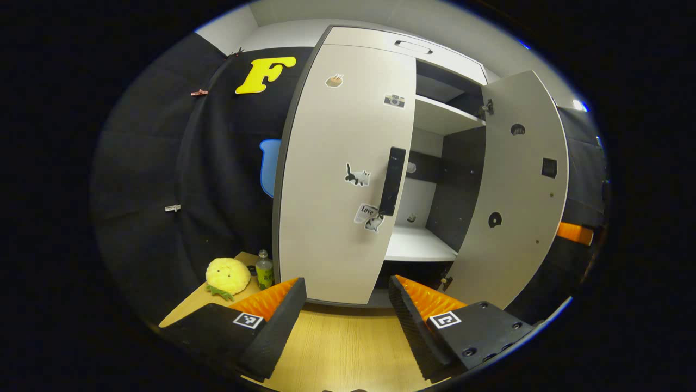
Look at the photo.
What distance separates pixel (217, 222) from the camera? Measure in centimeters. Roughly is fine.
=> Close to 75 cm.
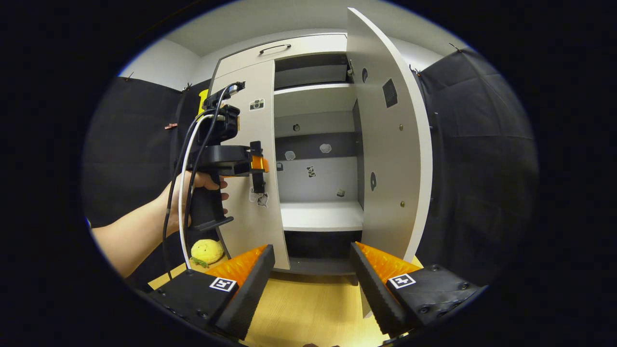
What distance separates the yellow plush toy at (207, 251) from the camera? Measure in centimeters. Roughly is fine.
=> Close to 55 cm.
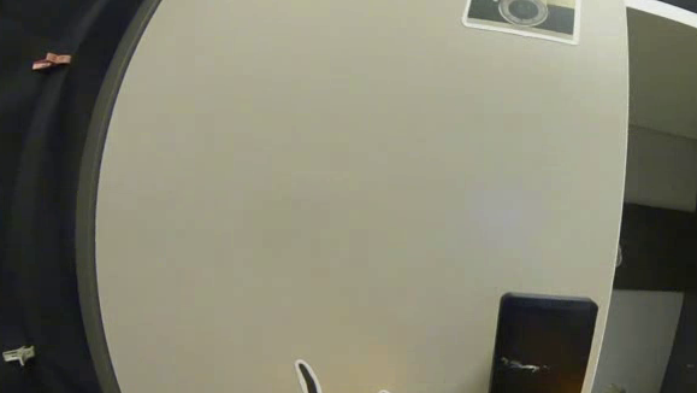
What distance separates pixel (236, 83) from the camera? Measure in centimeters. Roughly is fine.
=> Close to 16 cm.
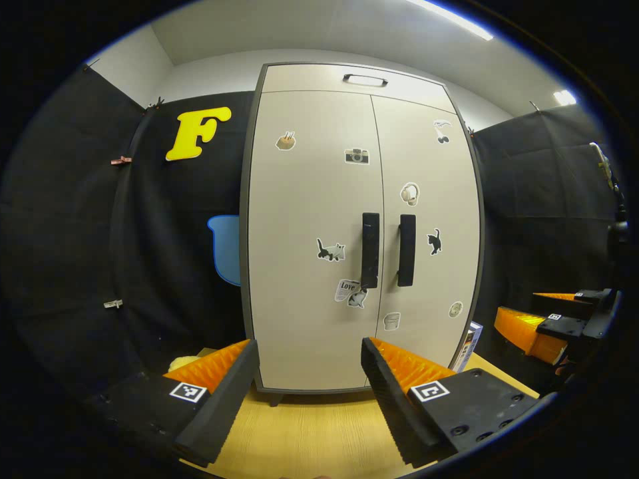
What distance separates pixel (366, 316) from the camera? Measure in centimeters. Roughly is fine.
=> Close to 39 cm.
